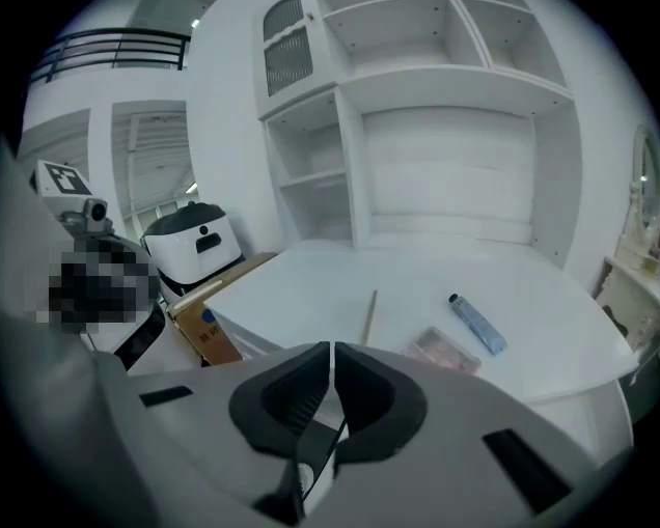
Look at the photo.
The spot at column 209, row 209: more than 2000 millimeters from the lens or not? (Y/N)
N
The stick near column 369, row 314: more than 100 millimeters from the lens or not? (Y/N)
Y
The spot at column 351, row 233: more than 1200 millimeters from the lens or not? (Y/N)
N
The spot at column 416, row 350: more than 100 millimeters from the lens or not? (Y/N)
Y
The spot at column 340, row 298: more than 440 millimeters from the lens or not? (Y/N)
N
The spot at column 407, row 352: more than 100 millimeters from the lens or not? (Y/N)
Y
